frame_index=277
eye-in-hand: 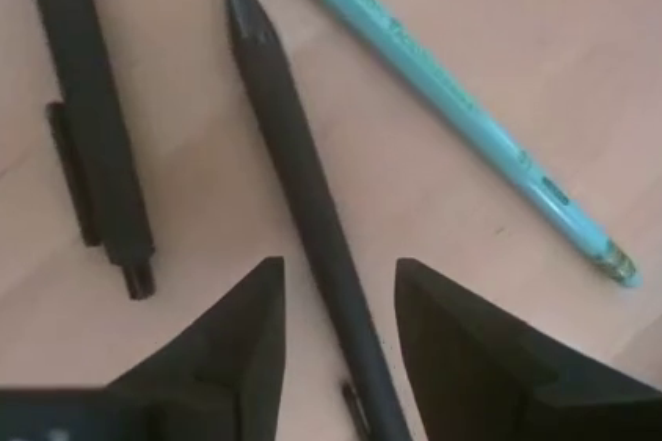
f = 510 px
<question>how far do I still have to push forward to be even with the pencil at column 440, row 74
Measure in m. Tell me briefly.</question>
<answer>Close to 0.019 m.</answer>
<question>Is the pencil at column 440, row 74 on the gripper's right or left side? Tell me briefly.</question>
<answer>The pencil at column 440, row 74? right.</answer>
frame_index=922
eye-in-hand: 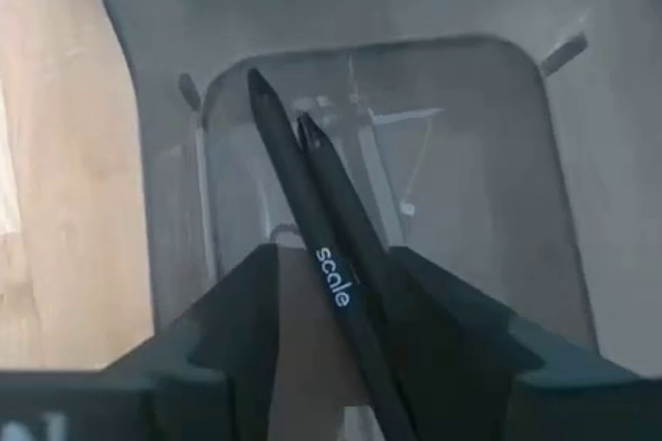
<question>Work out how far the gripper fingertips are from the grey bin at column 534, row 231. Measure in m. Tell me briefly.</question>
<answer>I estimate 0.087 m.</answer>
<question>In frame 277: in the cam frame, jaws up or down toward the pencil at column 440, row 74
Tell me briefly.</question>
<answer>Should be up.</answer>
